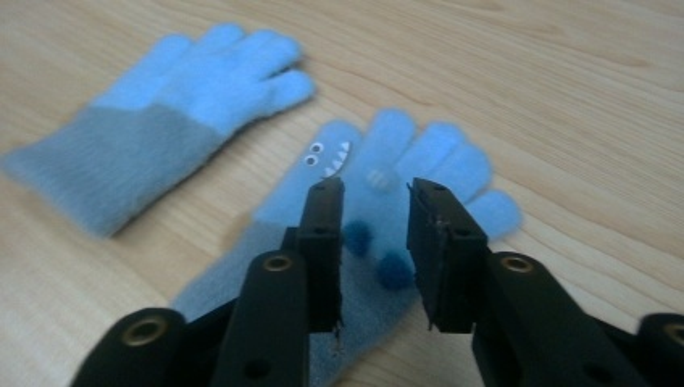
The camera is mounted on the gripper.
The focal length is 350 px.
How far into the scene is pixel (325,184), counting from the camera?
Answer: 9.8 centimetres.
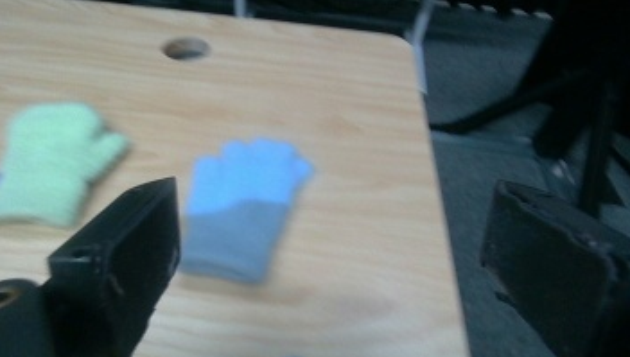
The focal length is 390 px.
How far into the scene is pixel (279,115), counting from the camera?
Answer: 35.4 centimetres.
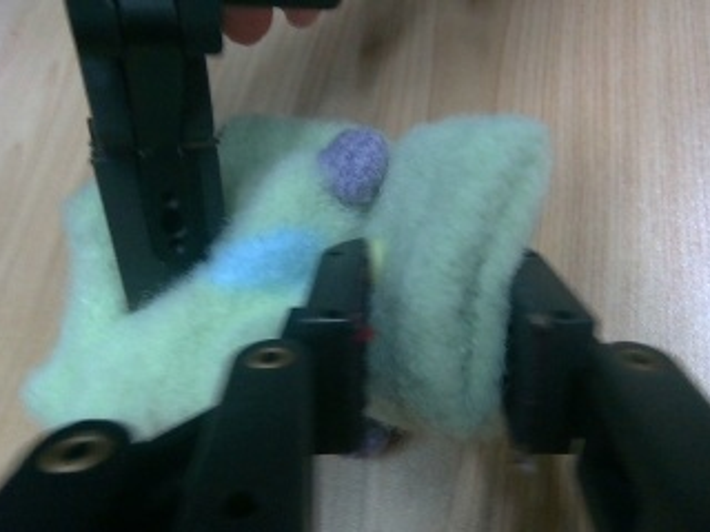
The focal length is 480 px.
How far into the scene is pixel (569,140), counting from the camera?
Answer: 11.9 centimetres.
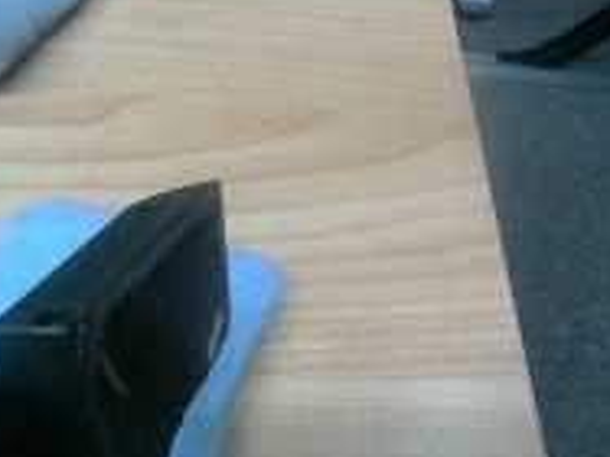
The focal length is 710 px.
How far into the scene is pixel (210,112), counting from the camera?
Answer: 19.4 centimetres.
